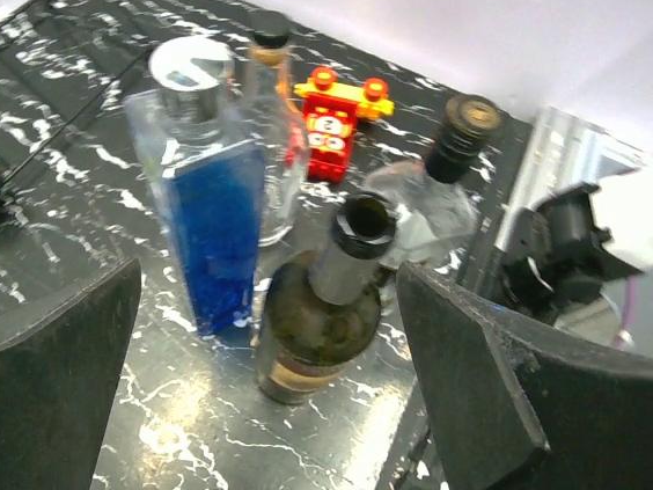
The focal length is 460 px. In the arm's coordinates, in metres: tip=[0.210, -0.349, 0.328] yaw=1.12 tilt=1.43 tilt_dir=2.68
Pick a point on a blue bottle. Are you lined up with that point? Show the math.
Blue bottle: pixel (204, 166)
Spot straight below the gripper: (241, 415)
Offset right in the picture ~ -0.029 m
Offset up in the picture ~ 0.069 m
Picture right, in the arm's axes = (cos(yaw), sin(yaw)) = (cos(1.12), sin(1.12)) = (0.436, 0.900)
Picture up, in the arm's axes = (-sin(yaw), cos(yaw)) = (-0.900, 0.436)
Move = offset right * picture right + offset up * picture up = -0.029 * (0.436, 0.900) + 0.069 * (-0.900, 0.436) = (-0.075, 0.004) m
Goal = tip + move = (0.210, -0.349) + (-0.075, 0.004) = (0.135, -0.345) m
Length of the move = sqrt((-0.075)**2 + 0.004**2) = 0.075 m
Lined up (within 0.02 m)? 0.075 >= 0.02, so no
